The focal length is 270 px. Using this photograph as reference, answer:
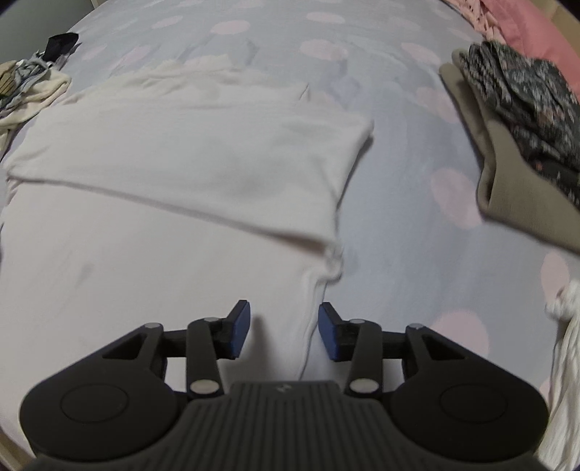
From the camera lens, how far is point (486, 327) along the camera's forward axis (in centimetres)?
19.2

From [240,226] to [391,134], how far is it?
187 mm

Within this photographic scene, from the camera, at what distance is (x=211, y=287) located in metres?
0.213

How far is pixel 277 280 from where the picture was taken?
0.700ft

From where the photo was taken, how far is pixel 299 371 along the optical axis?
18.8 centimetres

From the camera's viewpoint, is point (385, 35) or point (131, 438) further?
point (385, 35)

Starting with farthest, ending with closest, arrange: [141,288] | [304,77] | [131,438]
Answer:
[304,77] > [141,288] > [131,438]

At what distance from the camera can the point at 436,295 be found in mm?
205

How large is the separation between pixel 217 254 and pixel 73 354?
185mm

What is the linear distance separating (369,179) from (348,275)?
0.095 metres

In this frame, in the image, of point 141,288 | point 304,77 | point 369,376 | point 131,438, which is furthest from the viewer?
point 304,77

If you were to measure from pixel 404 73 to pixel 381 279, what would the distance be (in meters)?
0.307

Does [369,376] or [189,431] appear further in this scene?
[369,376]

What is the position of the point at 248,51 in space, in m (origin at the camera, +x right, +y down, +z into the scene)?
(-0.062, -0.292, 0.333)

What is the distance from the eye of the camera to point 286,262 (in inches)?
8.56

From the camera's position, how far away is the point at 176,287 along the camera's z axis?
0.705ft

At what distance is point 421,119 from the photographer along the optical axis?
27.6 cm

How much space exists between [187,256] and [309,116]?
0.183 metres

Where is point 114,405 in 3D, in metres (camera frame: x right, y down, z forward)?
(-0.039, 0.036, 0.044)

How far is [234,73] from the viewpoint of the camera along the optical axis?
310 mm

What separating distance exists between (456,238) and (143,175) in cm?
32.1

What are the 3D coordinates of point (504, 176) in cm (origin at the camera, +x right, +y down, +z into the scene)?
(20.5, -6.6, 19.6)

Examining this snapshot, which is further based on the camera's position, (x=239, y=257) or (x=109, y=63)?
(x=109, y=63)
